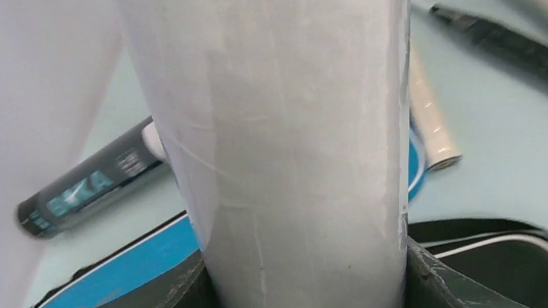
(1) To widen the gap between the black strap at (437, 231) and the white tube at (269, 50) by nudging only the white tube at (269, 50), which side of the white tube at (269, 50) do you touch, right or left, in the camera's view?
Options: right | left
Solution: right
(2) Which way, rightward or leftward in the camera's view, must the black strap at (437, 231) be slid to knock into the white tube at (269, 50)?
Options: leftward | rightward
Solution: leftward
